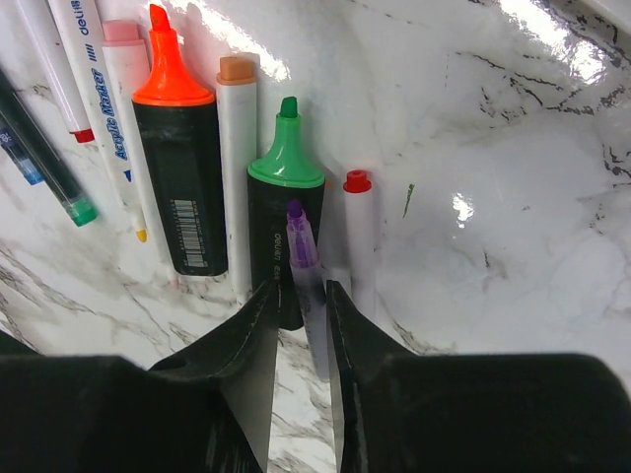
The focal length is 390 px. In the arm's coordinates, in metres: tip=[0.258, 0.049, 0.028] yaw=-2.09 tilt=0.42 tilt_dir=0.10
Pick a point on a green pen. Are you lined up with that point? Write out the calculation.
Green pen: at (283, 176)
Going straight down, the gripper lands at: (302, 289)
Gap right in the image ≈ -0.005 m
Gap up in the image ≈ 0.045 m
Image right, in the arm's axes = (cos(yaw), sin(yaw)) = (cos(-2.09), sin(-2.09)) = (-0.496, -0.868)
Image up, in the arm's axes = (-sin(yaw), cos(yaw)) = (0.868, -0.496)
Move = gap right × image right + gap up × image up = -0.005 × (-0.496, -0.868) + 0.045 × (0.868, -0.496) = (0.042, -0.018) m
Goal = tip + move = (0.258, 0.049) + (0.042, -0.018) = (0.300, 0.031) m
Length of the move = √(0.042² + (-0.018)²) = 0.046 m
Lined up (within 0.02 m)? 0.046 ≥ 0.02, so no
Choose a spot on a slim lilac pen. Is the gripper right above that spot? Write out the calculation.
Slim lilac pen: at (303, 251)
Going straight down, the gripper lands at: (302, 289)
Gap right in the image ≈ 0.002 m
Gap up in the image ≈ 0.019 m
Image right, in the arm's axes = (cos(yaw), sin(yaw)) = (cos(-2.09), sin(-2.09)) = (-0.496, -0.868)
Image up, in the arm's axes = (-sin(yaw), cos(yaw)) = (0.868, -0.496)
Move = gap right × image right + gap up × image up = 0.002 × (-0.496, -0.868) + 0.019 × (0.868, -0.496) = (0.015, -0.011) m
Goal = tip + move = (0.258, 0.049) + (0.015, -0.011) = (0.273, 0.038) m
Length of the move = √(0.015² + (-0.011)²) = 0.019 m
Lined up (within 0.02 m)? 0.019 < 0.02, so yes
